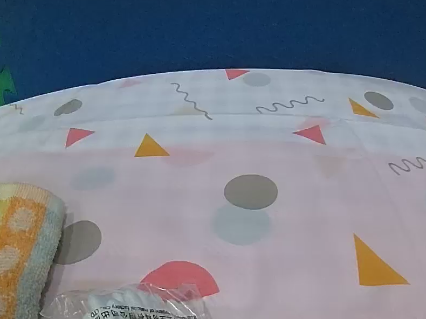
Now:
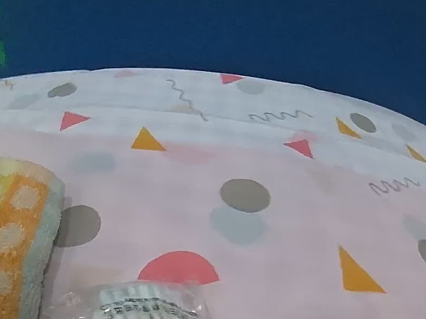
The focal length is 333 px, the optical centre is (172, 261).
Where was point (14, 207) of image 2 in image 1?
[11, 230]
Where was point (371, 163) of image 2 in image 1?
[388, 142]
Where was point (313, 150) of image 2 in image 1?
[325, 135]
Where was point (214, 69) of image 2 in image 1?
[219, 66]
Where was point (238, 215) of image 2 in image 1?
[242, 213]
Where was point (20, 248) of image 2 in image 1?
[15, 270]
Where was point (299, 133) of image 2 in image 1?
[310, 120]
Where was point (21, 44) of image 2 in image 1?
[25, 68]
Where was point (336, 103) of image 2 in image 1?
[348, 84]
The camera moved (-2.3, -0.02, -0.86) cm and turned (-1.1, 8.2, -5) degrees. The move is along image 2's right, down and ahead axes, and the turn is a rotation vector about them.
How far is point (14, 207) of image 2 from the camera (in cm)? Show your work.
Match in image 1: (11, 230)
Lens distortion: too large to triangulate
Depth by eye ≈ 14.7 cm
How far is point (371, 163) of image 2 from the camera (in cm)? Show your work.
Match in image 1: (388, 142)
Lens distortion: too large to triangulate
Depth by eye ≈ 23.4 cm
